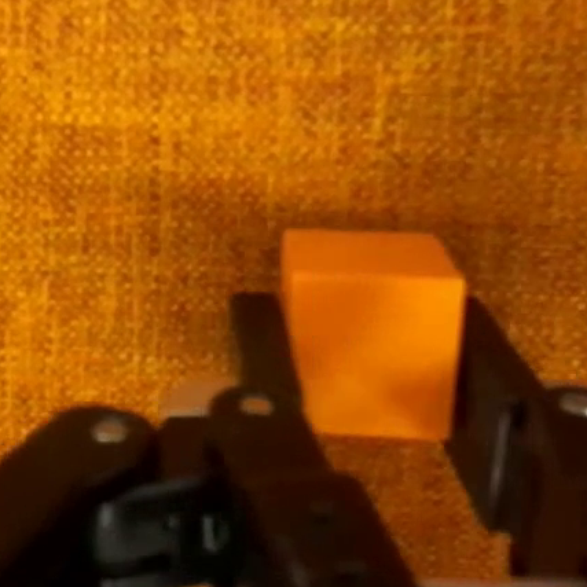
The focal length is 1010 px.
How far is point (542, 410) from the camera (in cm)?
12.8
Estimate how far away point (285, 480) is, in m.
0.104
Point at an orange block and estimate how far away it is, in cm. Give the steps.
Position in the image: (375, 347)
Endpoints: (369, 437), (375, 232)
Apparent size = √((375 − 369)² + (437 − 232)²) = 205 px
Real size ≈ 3.1 cm
Distance = focal length × real size / apparent size = 1010 × 3.1 / 205 = 15.3 cm
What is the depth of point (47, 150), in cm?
17.0
